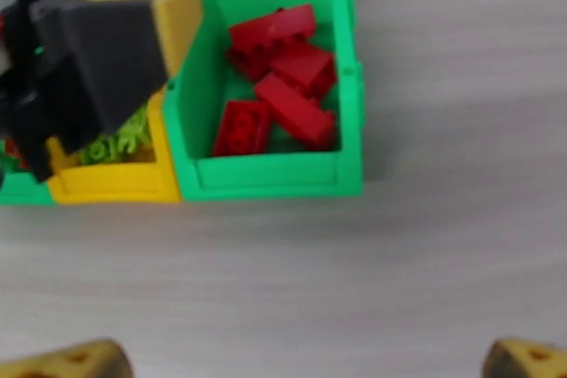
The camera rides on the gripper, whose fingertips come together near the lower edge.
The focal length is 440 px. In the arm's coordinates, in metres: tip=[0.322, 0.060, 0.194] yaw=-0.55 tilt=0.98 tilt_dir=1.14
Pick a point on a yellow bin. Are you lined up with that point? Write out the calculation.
Yellow bin: at (123, 184)
Spot straight below the gripper: (370, 368)
Offset right in the image: about -0.163 m
Offset up in the image: about 0.121 m
Image right, in the arm's axes = (cos(yaw), sin(yaw)) = (cos(-0.55), sin(-0.55)) = (0.853, -0.523)
Image up, in the arm's axes = (-sin(yaw), cos(yaw)) = (0.523, 0.853)
Move = offset right * image right + offset up * image up = -0.163 * (0.853, -0.523) + 0.121 * (0.523, 0.853) = (-0.076, 0.188) m
Goal = tip + move = (0.322, 0.060) + (-0.076, 0.188) = (0.246, 0.248) m
Length of the move = sqrt((-0.076)^2 + 0.188^2) = 0.203 m
Lined up (within 0.02 m)? 0.203 >= 0.02, so no
